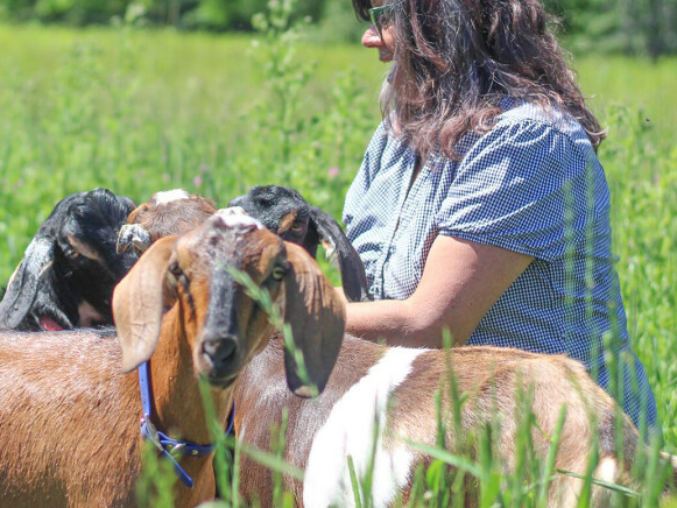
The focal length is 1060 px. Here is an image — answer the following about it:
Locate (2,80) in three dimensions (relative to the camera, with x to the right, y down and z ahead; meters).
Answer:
(-2.82, -1.45, 8.75)

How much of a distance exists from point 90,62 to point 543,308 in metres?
3.07

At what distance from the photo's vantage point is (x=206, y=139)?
564cm

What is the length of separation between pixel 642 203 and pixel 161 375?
226cm

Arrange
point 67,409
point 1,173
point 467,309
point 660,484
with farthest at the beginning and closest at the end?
1. point 1,173
2. point 467,309
3. point 67,409
4. point 660,484

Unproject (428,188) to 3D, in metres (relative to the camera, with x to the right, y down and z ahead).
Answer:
(0.23, -0.17, 2.73)

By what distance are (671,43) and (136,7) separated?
21773 mm

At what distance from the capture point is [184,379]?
2.06 meters

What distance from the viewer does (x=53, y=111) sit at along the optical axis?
6.98 meters

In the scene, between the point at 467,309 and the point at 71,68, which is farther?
the point at 71,68

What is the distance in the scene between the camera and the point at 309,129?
4285 millimetres

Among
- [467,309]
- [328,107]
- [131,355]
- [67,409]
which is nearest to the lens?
[131,355]

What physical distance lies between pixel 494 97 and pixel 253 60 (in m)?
1.86

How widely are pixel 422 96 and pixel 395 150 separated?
0.60 feet

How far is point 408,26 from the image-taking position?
2813mm

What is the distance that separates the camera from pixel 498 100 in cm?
273

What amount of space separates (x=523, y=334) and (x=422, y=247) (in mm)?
341

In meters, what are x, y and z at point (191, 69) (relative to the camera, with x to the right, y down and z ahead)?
(-1.92, -2.42, 13.81)

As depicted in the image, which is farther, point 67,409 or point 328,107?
point 328,107

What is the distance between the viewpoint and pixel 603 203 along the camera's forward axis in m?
2.74

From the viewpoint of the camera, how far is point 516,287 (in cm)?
275

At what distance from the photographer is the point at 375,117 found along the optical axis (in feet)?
18.5

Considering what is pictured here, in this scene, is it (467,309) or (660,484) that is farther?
(467,309)
